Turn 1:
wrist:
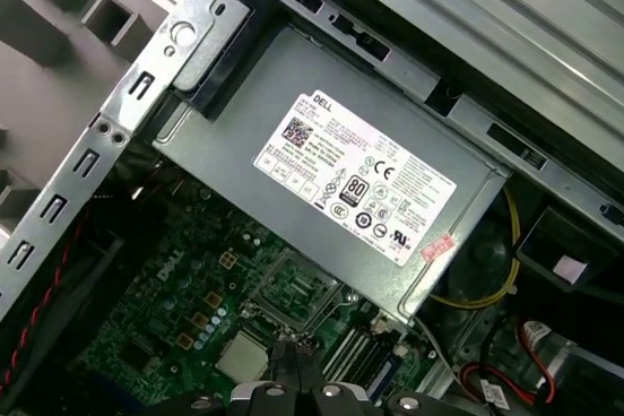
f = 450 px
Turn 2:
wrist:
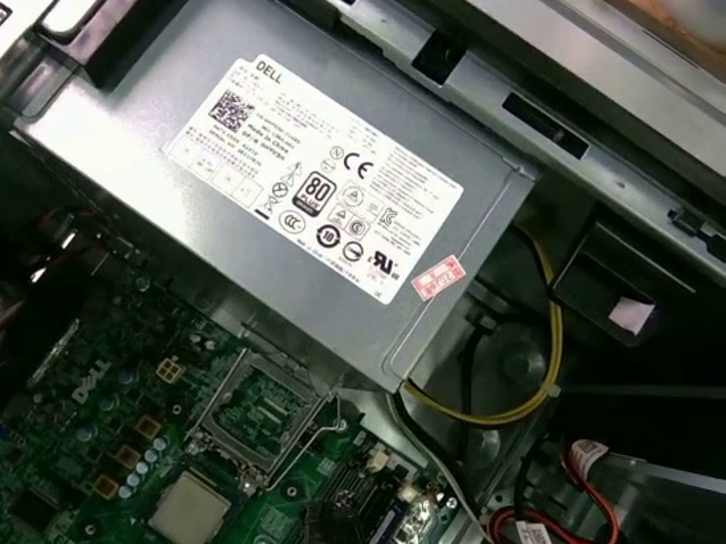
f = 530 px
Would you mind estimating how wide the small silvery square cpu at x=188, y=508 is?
0.034 m
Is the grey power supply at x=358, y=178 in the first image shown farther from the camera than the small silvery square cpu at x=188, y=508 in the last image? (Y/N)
N
